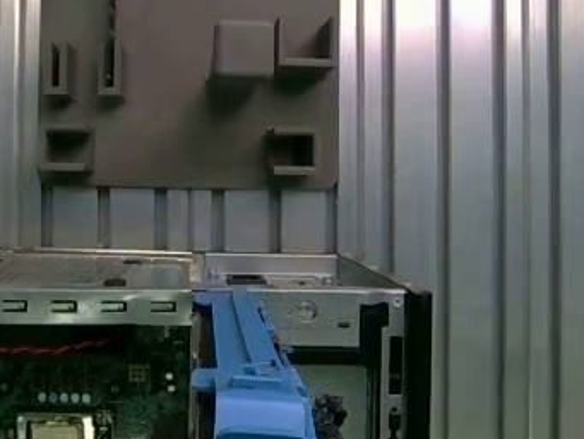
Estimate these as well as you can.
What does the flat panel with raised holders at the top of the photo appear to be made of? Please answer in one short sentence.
The panel appears to be made of grey plastic.
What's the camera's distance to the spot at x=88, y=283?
About 30.9 cm
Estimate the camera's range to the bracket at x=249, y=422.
About 12.5 cm
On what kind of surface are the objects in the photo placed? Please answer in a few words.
A ridged, silver-grey surface
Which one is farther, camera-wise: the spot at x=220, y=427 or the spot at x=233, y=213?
The spot at x=233, y=213
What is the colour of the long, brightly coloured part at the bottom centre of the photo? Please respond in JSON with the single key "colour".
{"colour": "blue"}
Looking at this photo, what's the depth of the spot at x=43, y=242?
About 45.2 cm
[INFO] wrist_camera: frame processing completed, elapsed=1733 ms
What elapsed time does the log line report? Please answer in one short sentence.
The reported elapsed time is 1733 ms.
